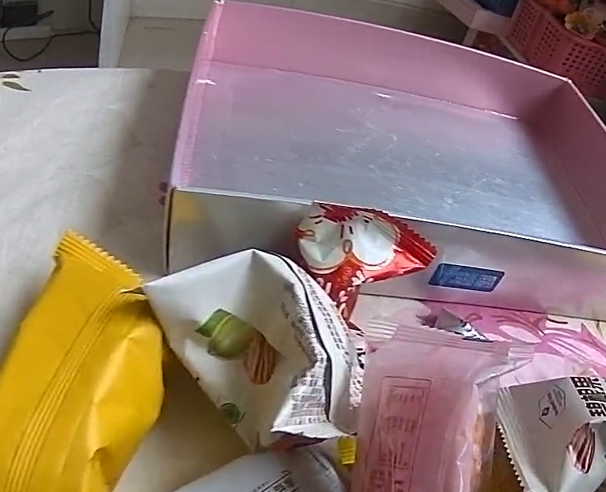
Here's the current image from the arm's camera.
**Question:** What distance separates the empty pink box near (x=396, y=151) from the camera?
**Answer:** about 33.3cm

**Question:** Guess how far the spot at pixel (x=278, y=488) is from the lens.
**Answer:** about 16.7cm

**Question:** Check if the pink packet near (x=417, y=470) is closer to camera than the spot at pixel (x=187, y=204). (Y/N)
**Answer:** Y

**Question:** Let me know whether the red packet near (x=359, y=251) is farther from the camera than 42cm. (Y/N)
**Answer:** N

